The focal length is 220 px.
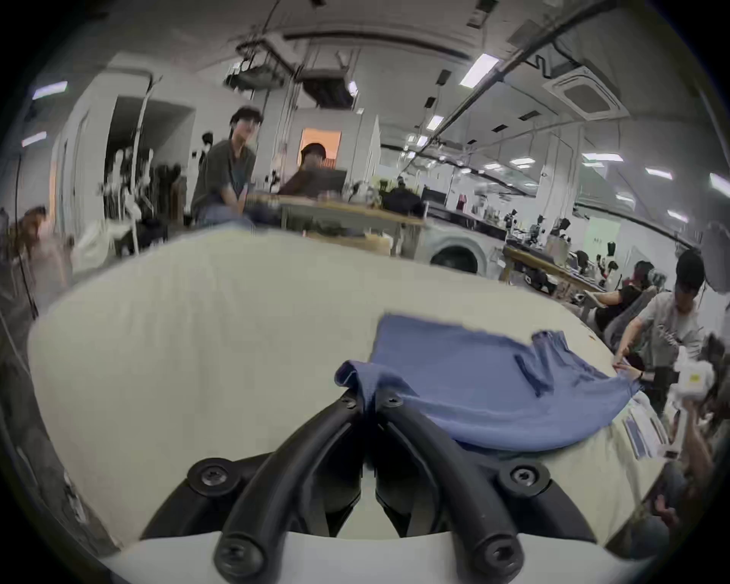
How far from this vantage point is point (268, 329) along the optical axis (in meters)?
0.356

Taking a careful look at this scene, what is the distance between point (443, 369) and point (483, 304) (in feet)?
1.560

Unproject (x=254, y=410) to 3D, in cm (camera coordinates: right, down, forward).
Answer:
(-13.4, 14.4, 21.7)

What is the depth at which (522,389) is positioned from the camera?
291 millimetres

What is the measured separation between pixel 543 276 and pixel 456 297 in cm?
402.7

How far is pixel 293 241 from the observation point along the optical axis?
2.931 ft

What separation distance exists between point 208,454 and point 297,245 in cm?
80.0

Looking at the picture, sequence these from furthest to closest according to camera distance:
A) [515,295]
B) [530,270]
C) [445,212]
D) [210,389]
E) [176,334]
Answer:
[530,270], [445,212], [515,295], [176,334], [210,389]

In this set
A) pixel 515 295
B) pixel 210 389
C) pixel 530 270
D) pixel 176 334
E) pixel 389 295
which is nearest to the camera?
pixel 210 389

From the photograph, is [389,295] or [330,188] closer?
[389,295]

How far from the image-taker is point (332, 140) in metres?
4.960

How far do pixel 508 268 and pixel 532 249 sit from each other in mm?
246

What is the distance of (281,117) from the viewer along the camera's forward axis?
13.618 feet

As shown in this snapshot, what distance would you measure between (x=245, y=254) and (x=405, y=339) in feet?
1.850

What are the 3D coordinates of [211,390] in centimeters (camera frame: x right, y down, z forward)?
(-20.0, 12.9, 21.9)

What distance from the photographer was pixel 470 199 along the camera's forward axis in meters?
1.355

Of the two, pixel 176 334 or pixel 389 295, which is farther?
pixel 389 295

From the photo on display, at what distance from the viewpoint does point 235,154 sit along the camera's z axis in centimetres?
109.1

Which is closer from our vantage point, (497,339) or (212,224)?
(497,339)

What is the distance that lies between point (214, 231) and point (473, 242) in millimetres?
1440

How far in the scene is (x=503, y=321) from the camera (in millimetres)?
600

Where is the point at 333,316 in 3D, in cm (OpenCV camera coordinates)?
(-6.5, 5.0, 44.0)

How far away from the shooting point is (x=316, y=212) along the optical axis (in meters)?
1.243
